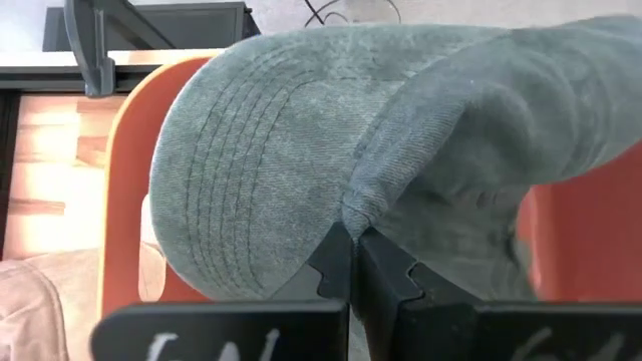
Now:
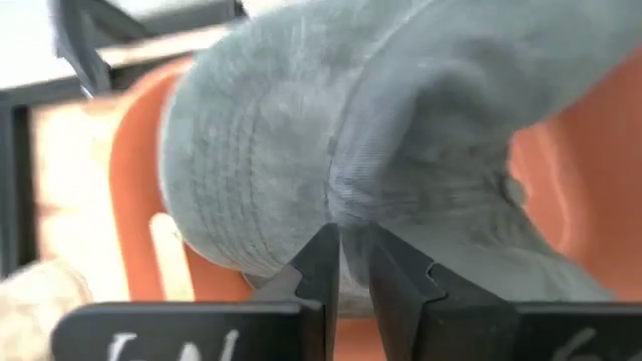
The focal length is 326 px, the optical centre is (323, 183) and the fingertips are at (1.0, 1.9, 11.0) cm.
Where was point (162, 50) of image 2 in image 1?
[176, 56]
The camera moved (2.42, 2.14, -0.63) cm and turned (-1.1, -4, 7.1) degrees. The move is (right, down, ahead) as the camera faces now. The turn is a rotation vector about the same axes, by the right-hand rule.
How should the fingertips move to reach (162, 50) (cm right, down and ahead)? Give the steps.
Match in image 1: (176, 56)
Lens distortion: small
Without the rotation = (176, 56) rotated by (1.1, 4, -7.1) degrees = (187, 70)
Parallax in x = 187 - 162 = 25 px
Pixels from centre = 187 - 323 = -136 px
Depth = (focal length * move right - pixels from centre * move ahead) / parallax = (326 * 2.42 - (-136) * (-0.63)) / 25 = (788.92 - 85.68) / 25 = 703.24 / 25 = 28.1 cm
Right of the camera ~ -14.1 cm
Down from the camera ~ -11.6 cm
From the fingertips = (right, down, depth) - fingertips = (-14.1, -11.6, 28.1) - (1.0, 1.9, 11.0) = (-15.1, -13.5, 17.1) cm
Between the fingers? no
